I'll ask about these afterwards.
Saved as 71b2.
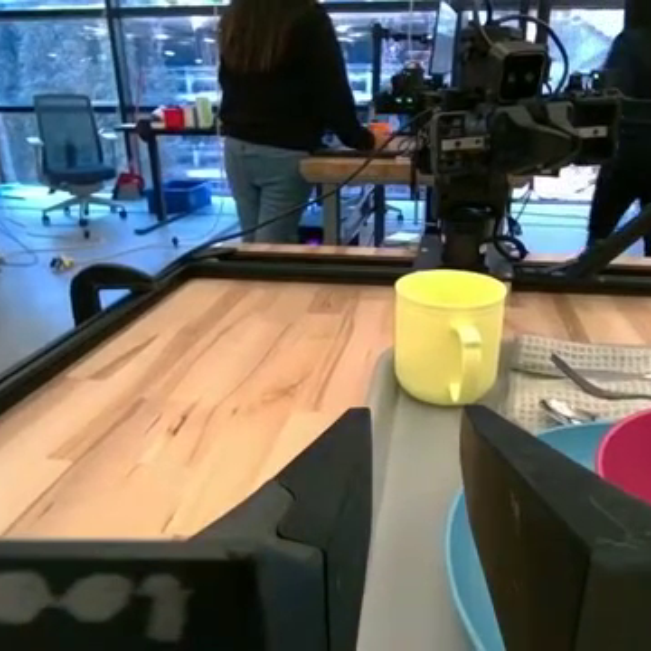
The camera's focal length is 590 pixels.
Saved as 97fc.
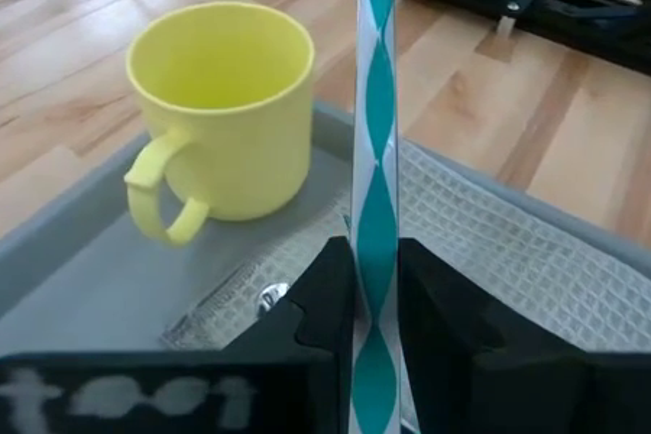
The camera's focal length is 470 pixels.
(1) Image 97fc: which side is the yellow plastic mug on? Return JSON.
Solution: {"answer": "left"}
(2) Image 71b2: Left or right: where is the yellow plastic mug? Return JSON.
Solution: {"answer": "right"}
